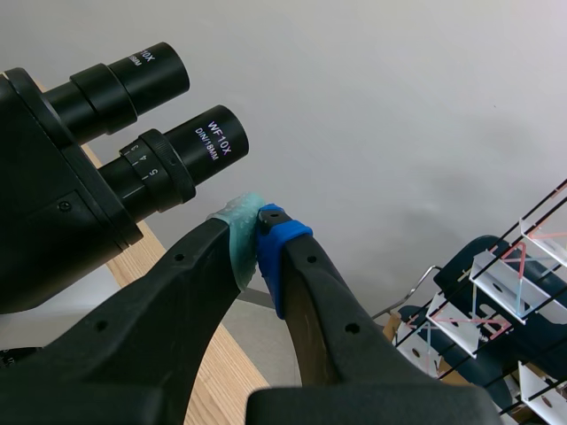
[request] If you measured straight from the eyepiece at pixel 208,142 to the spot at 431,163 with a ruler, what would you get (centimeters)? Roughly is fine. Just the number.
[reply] 104
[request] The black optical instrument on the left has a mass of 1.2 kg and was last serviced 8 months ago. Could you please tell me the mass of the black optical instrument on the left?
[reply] Its mass is 1.2 kg.
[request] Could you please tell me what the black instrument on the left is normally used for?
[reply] It is normally used to look at very small things in magnified detail.
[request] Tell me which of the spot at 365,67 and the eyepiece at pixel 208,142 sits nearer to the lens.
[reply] eyepiece at pixel 208,142
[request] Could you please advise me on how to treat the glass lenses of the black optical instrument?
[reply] Avoid touching them with bare fingers.
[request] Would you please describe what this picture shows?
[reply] A black gripper with teal and blue tips is in front of a plain pale wall, with a black microscope on the left and a rack-like structure with white plates and dark rods on the right.
